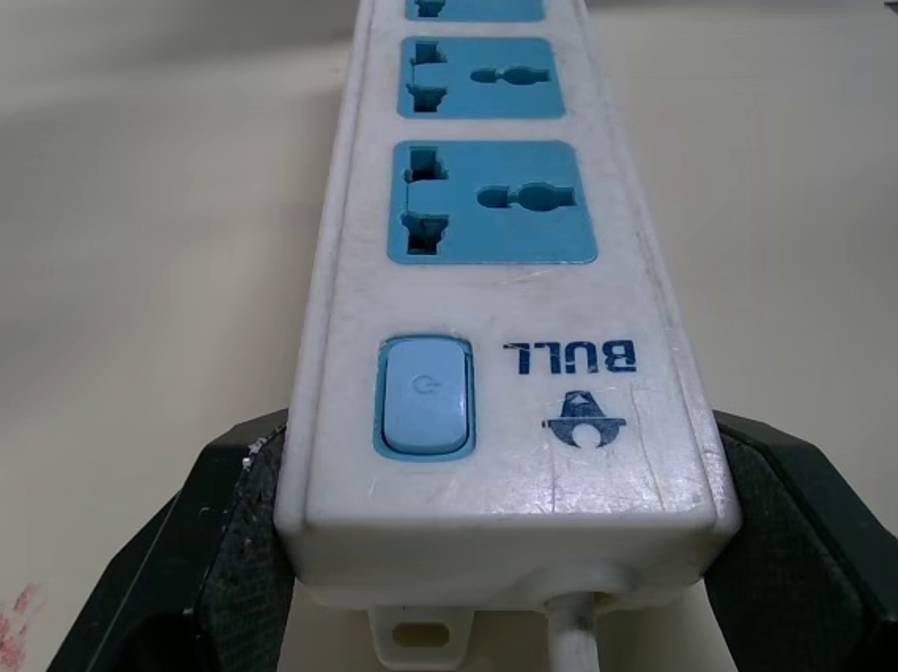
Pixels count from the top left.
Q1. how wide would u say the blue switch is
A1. 0.5 inches

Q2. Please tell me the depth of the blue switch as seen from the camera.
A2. 3.2 inches

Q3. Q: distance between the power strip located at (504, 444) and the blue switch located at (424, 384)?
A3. 0.5 inches

